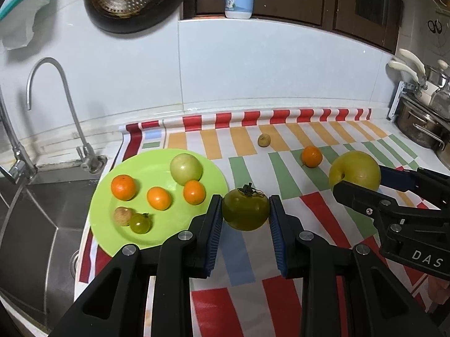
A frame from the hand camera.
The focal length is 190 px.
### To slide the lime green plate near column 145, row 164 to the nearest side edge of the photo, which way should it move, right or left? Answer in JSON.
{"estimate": "left"}

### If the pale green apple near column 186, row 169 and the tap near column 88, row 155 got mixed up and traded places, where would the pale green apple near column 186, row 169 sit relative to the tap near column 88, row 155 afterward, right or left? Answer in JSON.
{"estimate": "left"}

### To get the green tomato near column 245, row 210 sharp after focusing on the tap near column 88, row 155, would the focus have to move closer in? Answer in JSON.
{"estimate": "yes"}

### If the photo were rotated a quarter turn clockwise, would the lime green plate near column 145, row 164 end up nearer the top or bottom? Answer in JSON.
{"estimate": "top"}

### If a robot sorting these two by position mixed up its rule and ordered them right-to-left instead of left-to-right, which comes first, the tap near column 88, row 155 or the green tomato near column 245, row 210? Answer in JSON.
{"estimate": "the green tomato"}

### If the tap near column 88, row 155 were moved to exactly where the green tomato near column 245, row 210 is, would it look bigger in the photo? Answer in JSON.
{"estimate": "yes"}

